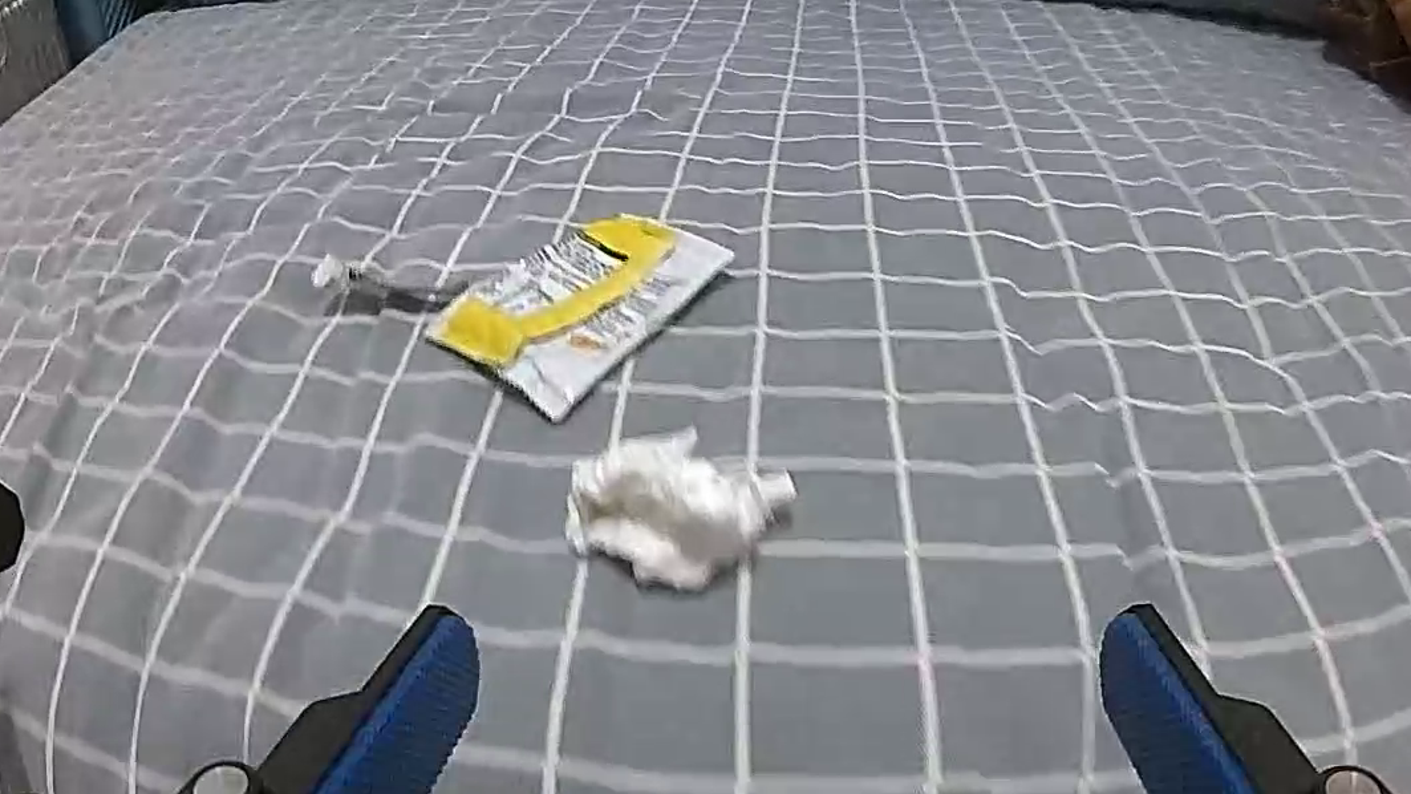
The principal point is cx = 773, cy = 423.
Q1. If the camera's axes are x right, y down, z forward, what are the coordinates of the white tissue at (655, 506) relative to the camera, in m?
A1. (-0.039, 0.030, 0.224)

